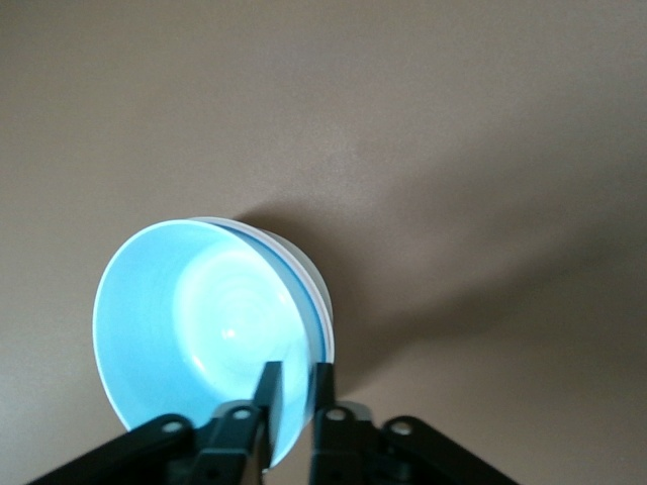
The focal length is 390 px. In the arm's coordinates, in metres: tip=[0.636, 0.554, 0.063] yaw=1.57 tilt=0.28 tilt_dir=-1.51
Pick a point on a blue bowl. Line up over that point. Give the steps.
Blue bowl: pixel (201, 322)
Spot straight below the gripper: (336, 335)
Error right in the picture ~ -0.072 m
Error up in the picture ~ 0.008 m
Picture right, in the arm's axes = (cos(yaw), sin(yaw)) = (cos(1.57), sin(1.57)) = (0.001, 1.000)
Picture up, in the arm's axes = (-sin(yaw), cos(yaw)) = (-1.000, 0.001)
Move = error right * picture right + error up * picture up = -0.072 * (0.001, 1.000) + 0.008 * (-1.000, 0.001) = (-0.008, -0.072) m
New position = tip + move = (0.636, 0.554) + (-0.008, -0.072) = (0.628, 0.482) m
Distance to move = sqrt((-0.008)**2 + (-0.072)**2) = 0.072 m
Lined up already (within 0.02 m)? 0.072 >= 0.02, so no
